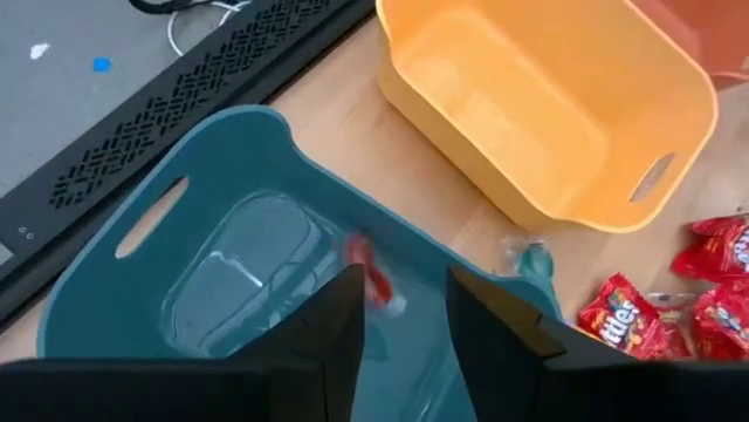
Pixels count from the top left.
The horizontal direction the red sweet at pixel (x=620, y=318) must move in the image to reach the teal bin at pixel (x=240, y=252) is left.
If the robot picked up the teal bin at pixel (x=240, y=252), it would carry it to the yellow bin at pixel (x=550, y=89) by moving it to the right in the frame.
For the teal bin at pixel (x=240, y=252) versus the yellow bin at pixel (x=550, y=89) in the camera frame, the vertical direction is down.
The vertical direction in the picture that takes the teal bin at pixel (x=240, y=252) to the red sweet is down.
